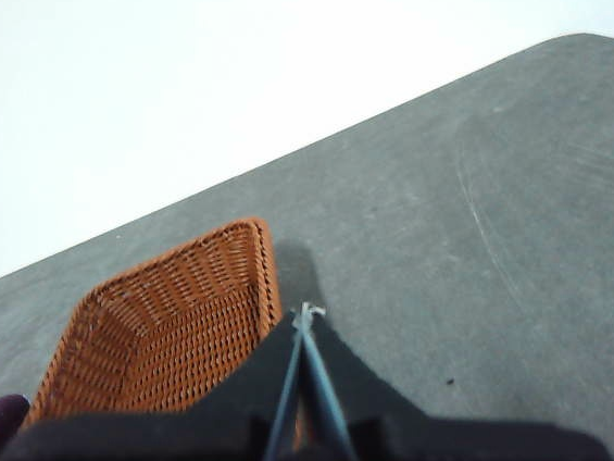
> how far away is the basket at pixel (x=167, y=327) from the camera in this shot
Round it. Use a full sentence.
Relative to the camera, the basket at pixel (x=167, y=327) sits at a depth of 0.46m.
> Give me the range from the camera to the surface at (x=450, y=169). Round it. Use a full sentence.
In camera coordinates, the surface at (x=450, y=169) has a depth of 0.52m.
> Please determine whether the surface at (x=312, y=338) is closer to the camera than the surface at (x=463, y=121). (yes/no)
yes
